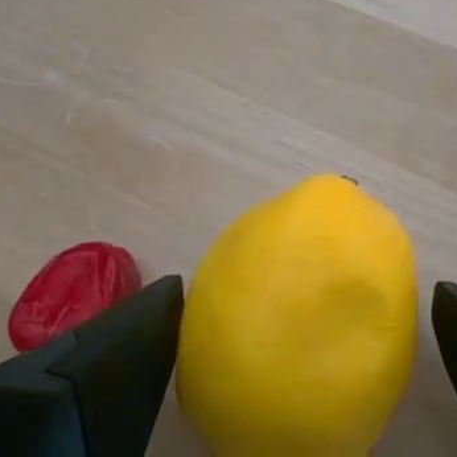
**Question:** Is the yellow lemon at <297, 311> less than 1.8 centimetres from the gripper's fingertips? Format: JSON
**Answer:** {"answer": false}

